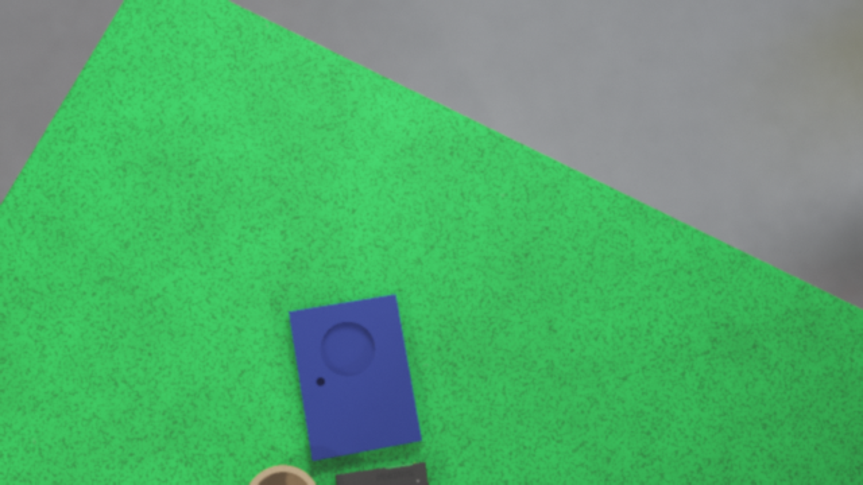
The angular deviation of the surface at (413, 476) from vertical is 90 deg.
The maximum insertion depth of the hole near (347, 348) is 5 mm.
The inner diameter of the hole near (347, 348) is 44 mm.
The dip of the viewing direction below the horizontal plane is 76 deg.
